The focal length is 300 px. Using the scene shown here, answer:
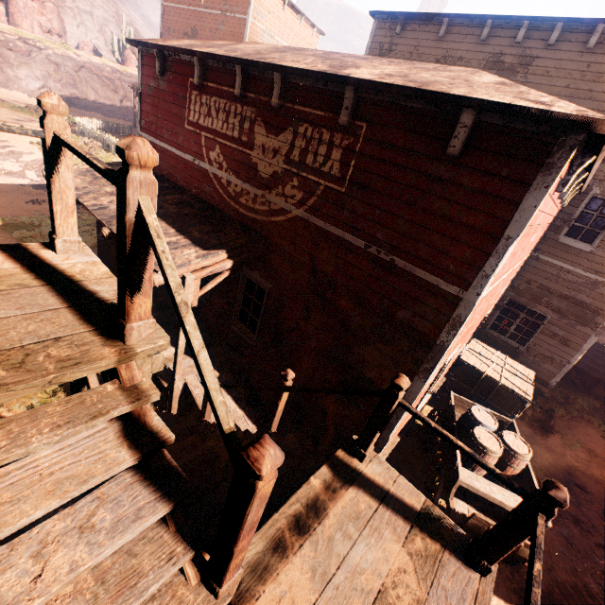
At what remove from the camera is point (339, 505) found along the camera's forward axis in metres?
2.89

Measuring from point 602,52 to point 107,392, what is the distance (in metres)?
13.9

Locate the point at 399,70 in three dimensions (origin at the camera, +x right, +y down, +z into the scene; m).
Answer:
(1.55, -3.71, 4.84)

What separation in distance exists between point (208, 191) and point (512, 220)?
6307mm

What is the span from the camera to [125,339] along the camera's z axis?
188 centimetres

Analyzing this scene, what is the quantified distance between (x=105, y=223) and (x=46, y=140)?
4.34 metres

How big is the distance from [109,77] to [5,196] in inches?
1223

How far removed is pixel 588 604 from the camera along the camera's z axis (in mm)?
5973

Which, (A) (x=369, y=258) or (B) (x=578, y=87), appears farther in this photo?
(B) (x=578, y=87)

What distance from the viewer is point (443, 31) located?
10.6m

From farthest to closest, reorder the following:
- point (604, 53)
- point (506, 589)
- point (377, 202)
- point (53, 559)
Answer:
point (604, 53) → point (506, 589) → point (377, 202) → point (53, 559)

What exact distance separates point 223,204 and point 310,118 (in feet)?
9.52

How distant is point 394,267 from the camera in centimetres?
469

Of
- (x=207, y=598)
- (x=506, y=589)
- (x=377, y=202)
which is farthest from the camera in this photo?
(x=506, y=589)

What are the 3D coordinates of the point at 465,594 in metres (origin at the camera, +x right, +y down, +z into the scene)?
(1.37, 2.45, 2.54)

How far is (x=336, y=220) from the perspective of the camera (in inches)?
205

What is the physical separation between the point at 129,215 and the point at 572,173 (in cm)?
530

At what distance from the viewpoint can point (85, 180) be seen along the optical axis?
298 inches

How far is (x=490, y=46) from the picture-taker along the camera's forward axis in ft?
32.8

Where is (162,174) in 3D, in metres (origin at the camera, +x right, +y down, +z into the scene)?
(-3.97, -3.62, 8.55)

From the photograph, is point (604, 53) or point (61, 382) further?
point (604, 53)

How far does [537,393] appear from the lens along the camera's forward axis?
11156 millimetres

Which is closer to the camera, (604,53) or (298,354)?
(298,354)
